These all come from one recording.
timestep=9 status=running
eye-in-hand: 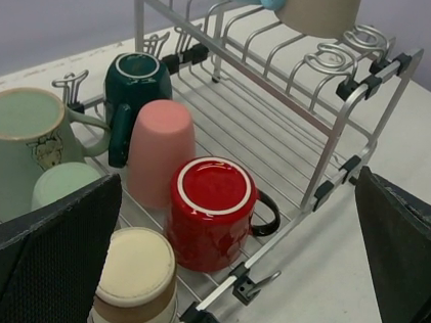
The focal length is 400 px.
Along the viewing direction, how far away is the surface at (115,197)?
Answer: The surface at (115,197) sits about 0.144 m away.
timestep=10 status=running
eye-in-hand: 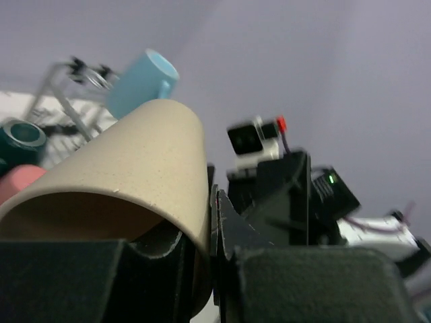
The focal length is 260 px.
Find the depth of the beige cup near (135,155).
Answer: It's about 0.106 m away.
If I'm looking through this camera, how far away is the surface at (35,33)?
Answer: Roughly 0.579 m from the viewpoint.
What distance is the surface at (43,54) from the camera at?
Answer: Estimated at 0.630 m.
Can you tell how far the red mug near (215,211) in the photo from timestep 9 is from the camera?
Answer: 0.361 m or so.
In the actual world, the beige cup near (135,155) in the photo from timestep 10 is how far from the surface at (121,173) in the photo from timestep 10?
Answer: 0.016 m
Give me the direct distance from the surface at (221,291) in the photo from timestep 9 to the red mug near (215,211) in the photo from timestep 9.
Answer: About 0.078 m.
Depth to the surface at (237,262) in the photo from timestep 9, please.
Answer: It's 0.474 m away.
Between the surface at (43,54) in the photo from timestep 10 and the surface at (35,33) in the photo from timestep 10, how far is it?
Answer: 0.060 m or so.
